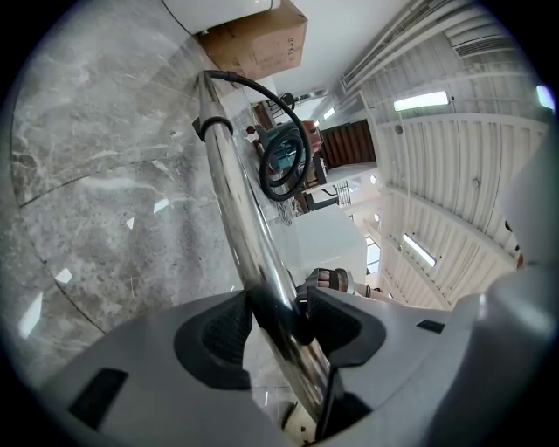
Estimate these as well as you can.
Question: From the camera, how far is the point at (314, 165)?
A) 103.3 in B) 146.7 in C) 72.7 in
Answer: A

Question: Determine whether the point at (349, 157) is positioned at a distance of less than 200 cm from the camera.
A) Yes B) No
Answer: B

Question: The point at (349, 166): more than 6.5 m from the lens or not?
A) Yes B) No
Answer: B

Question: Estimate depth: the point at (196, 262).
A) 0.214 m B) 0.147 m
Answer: B

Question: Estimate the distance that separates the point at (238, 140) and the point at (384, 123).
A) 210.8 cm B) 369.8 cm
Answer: B

